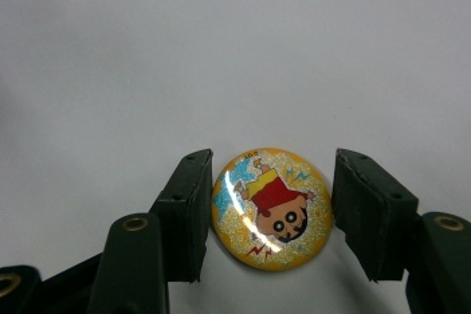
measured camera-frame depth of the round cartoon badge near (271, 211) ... 9 cm
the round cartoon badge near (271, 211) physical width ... 4 cm
